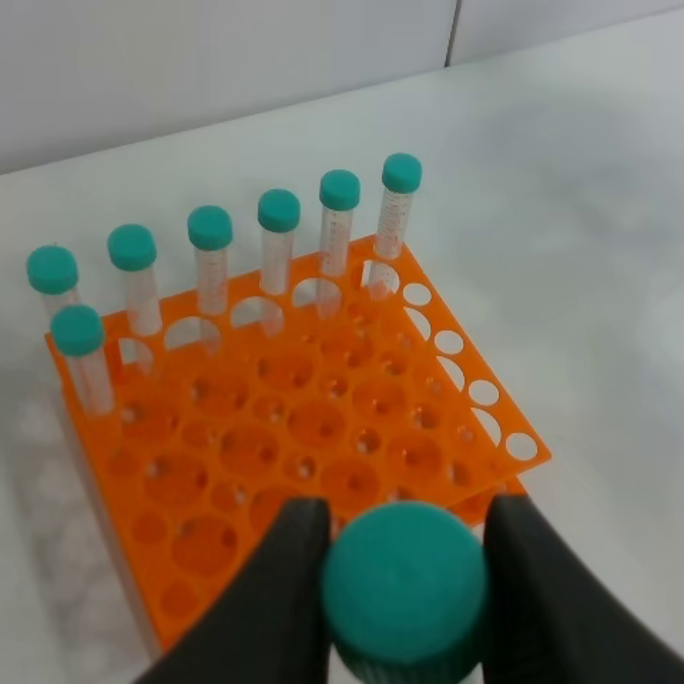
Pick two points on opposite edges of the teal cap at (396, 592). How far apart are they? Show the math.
Physical size ≈ 2.0 cm
Edge pixels: (322, 592), (486, 592)
Size in the image = 486 − 322 = 164 px
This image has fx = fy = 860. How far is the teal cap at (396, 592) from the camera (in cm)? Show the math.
Distance = focal length × physical size ÷ size in the image = 860 × 2.0 ÷ 164 = 10.5 cm
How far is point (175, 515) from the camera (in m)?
0.39
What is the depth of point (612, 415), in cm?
51.4
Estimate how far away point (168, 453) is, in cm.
40.9
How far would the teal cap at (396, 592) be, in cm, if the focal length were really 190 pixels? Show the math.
Distance = focal length × physical size ÷ size in the image = 190 × 2.0 ÷ 164 = 2.3 cm
